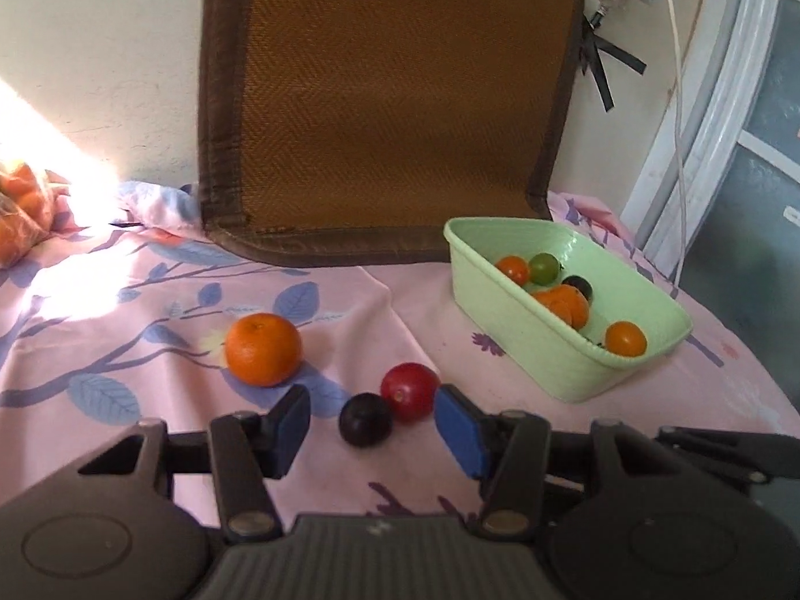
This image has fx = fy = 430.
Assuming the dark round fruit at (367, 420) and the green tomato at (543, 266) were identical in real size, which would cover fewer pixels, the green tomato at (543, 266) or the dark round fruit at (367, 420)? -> The green tomato.
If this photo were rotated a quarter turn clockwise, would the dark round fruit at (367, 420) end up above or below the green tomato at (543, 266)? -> Above.
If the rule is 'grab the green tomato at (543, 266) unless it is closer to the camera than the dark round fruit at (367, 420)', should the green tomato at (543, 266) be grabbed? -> Yes.
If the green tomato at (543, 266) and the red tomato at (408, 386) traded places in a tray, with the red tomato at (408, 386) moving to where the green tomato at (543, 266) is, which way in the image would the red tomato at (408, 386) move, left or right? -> Right.
